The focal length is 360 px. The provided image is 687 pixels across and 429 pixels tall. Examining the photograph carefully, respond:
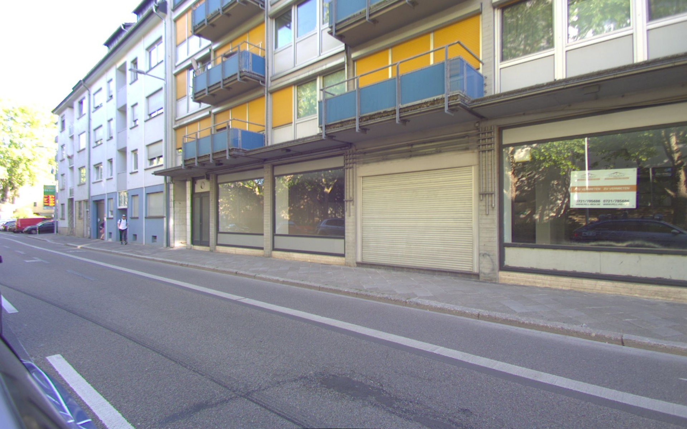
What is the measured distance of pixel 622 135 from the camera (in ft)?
22.4

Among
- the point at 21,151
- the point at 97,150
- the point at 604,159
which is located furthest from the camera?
the point at 21,151

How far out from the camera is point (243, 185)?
1613 centimetres

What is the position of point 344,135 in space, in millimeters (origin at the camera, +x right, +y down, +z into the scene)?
(158, -2010, 9454)

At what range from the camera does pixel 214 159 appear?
43.2 ft

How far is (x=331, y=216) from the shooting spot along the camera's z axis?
2146 cm

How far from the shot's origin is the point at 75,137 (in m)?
32.2

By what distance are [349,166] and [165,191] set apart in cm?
1228

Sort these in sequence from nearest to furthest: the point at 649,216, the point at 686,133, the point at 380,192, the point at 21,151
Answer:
the point at 686,133 → the point at 380,192 → the point at 649,216 → the point at 21,151

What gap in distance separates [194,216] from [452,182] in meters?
12.9

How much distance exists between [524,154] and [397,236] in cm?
357

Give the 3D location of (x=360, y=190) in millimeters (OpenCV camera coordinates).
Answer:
(643, -661, 10426)

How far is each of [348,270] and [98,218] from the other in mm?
26947

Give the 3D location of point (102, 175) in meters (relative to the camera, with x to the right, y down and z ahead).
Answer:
(-17.48, -2.71, 26.54)

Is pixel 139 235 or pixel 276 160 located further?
pixel 139 235

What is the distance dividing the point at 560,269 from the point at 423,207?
325cm

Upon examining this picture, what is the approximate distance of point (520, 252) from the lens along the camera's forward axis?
298 inches

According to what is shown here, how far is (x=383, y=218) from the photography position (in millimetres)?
9927

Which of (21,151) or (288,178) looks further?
(21,151)

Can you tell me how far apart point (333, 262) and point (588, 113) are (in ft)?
23.9

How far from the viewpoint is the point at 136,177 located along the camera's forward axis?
2187 centimetres

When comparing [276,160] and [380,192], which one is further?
[276,160]

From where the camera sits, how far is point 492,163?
782cm
